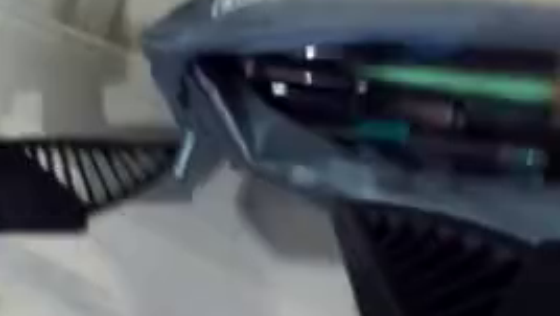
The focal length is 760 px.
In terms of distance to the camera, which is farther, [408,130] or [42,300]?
[42,300]

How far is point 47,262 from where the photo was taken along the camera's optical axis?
0.45m

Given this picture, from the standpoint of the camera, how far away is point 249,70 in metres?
0.35

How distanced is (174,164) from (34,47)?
0.497 feet

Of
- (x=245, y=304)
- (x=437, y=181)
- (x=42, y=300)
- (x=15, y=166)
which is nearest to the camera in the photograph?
(x=15, y=166)

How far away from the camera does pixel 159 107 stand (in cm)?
42.3

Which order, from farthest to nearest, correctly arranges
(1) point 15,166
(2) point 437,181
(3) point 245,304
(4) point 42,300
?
(4) point 42,300, (3) point 245,304, (2) point 437,181, (1) point 15,166

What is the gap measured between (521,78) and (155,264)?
8.40 inches

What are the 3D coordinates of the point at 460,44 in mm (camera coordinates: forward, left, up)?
(346, -76, 49)

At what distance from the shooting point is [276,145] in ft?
1.08

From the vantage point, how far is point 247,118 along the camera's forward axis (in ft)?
1.08

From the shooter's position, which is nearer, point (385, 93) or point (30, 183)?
point (30, 183)

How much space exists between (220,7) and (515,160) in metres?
0.14

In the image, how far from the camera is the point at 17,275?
45.6 centimetres

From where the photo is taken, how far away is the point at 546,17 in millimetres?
313

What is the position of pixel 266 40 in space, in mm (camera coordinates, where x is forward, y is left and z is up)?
(317, 6, 48)

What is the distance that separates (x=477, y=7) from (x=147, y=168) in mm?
153

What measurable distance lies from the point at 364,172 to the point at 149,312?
17.0cm

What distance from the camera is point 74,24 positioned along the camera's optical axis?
17.02 inches

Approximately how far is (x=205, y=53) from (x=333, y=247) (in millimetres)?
135

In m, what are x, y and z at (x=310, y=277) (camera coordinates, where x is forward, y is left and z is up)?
(0.409, -0.015, -0.062)

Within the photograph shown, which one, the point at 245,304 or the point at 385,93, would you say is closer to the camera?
the point at 385,93

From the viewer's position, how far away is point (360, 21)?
1.022 ft
